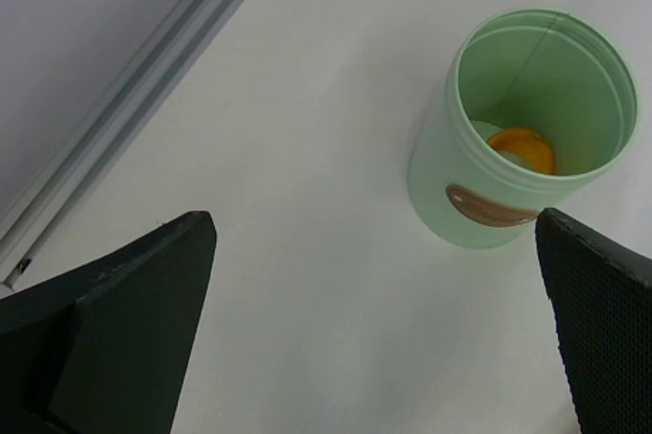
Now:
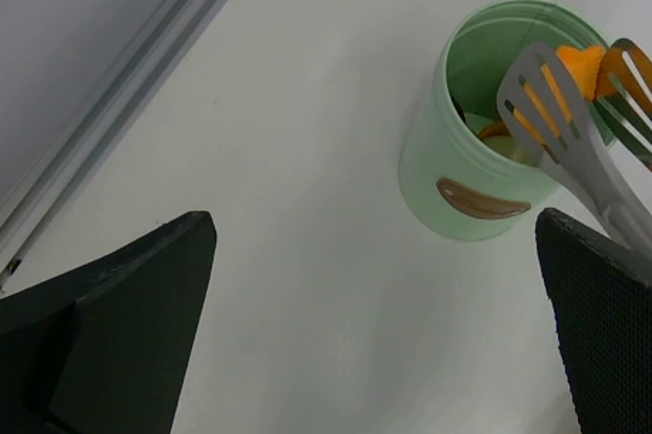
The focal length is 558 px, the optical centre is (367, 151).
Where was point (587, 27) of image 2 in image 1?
[598, 37]
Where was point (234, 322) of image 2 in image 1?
[241, 325]
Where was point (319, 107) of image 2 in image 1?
[329, 112]
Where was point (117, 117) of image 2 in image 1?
[128, 119]
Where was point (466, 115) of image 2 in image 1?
[476, 123]
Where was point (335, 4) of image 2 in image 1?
[346, 11]
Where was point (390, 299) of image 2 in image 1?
[397, 305]
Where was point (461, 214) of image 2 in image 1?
[471, 220]
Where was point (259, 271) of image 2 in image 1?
[267, 275]
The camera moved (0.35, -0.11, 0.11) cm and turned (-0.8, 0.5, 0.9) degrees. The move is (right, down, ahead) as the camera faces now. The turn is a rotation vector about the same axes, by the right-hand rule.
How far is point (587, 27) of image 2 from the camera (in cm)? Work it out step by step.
Same point in image 1: (598, 37)
Lens distortion: small
Corrected for the turn = (598, 37) rotated by (0.8, -0.5, -0.9) degrees = (591, 26)
Disparity in x = 591 - 587 = 4 px, too small to triangulate
Depth: about 31.4 cm
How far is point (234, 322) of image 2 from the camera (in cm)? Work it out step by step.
Same point in image 1: (241, 325)
Lens distortion: small
Corrected for the turn = (241, 325) rotated by (0.8, -0.5, -0.9) degrees = (239, 319)
Disparity in x = 239 - 234 = 5 px, too small to triangulate
Depth: about 38.2 cm
